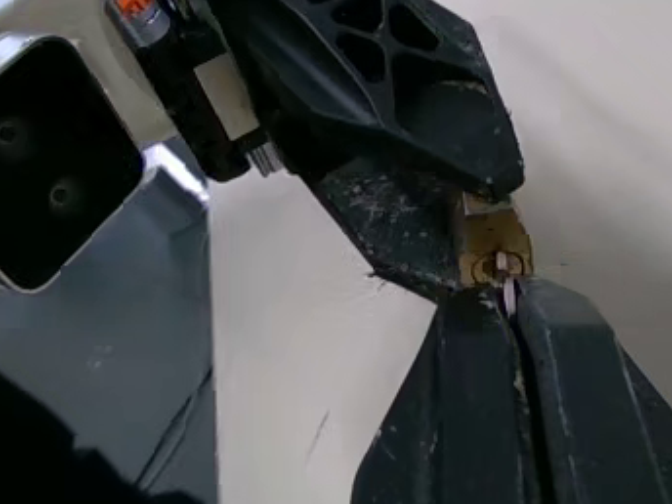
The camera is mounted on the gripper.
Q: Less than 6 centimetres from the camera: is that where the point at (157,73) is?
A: no
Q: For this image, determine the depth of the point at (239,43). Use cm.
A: 14.3 centimetres
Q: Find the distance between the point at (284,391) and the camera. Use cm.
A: 27.7 centimetres
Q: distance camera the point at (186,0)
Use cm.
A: 14.3 centimetres
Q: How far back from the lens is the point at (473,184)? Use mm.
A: 103 millimetres
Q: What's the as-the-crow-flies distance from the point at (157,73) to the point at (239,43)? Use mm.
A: 20 millimetres
